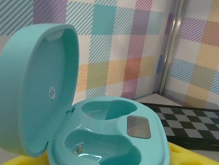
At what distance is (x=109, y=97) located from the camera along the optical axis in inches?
3.84

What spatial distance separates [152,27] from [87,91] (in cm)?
36.5

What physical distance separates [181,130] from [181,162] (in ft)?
1.793

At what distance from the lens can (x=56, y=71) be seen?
0.296 feet

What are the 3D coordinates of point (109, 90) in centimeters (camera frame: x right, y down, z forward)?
(0.2, 2.9, 74.1)

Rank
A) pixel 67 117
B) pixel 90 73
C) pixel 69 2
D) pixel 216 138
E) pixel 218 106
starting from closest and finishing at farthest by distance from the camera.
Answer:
pixel 67 117, pixel 69 2, pixel 216 138, pixel 90 73, pixel 218 106

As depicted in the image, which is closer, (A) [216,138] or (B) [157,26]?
(A) [216,138]

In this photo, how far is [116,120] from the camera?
0.255 feet

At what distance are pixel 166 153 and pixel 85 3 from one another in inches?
21.35

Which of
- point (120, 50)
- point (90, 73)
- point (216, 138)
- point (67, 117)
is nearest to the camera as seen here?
point (67, 117)

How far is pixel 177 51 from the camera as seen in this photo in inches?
34.93

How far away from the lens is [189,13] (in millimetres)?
823

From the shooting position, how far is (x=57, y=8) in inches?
19.63

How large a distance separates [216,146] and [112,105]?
0.578m

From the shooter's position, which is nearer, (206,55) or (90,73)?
(90,73)

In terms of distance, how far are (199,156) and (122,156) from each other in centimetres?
2.8

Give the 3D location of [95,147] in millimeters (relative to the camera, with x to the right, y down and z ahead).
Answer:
(-5, 22, 70)

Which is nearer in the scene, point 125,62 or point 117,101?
point 117,101

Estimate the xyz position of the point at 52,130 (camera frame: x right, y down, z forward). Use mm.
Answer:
(-21, 18, 75)

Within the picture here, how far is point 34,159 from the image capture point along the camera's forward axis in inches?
2.80

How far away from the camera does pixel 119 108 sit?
0.316 feet

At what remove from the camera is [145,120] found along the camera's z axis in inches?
3.17

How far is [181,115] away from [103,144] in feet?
2.103
